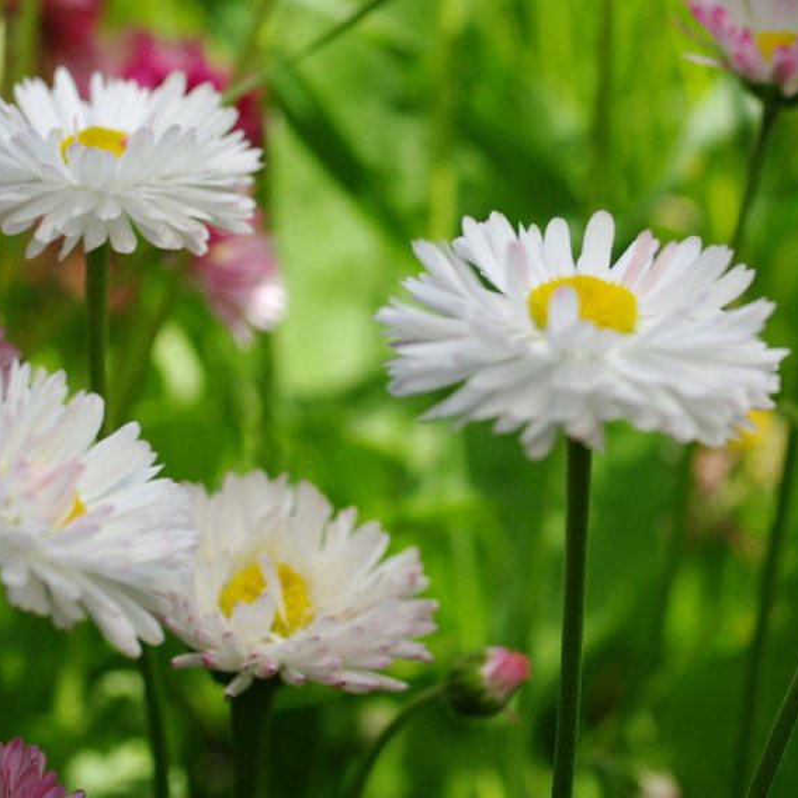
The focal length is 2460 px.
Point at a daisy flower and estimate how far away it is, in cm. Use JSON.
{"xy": [583, 335], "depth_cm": 23.6}
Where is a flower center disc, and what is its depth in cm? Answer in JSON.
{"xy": [589, 302], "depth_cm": 24.8}
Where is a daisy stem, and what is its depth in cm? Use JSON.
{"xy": [571, 614], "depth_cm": 24.9}
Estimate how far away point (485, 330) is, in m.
0.238
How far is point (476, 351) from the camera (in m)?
0.236
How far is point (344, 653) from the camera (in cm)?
26.6
